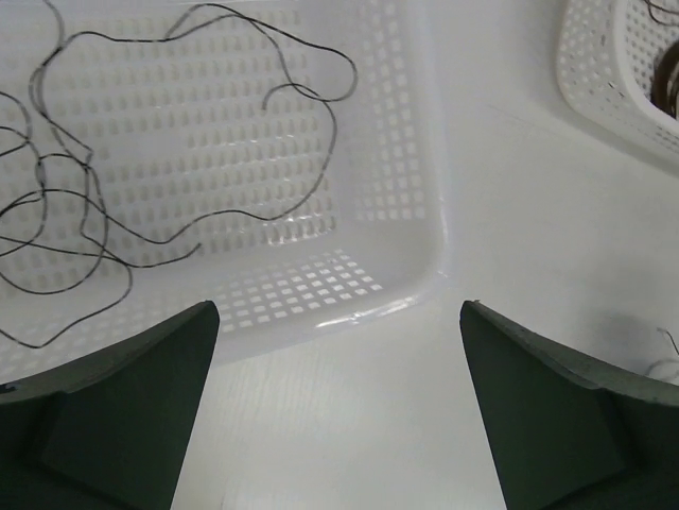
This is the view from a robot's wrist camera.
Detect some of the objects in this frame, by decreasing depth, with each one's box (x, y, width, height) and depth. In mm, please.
1. white plastic basket: [557, 0, 122, 163], 318 mm
2. white plastic basket: [0, 0, 449, 381], 295 mm
3. thin black wire: [0, 0, 359, 350], 278 mm

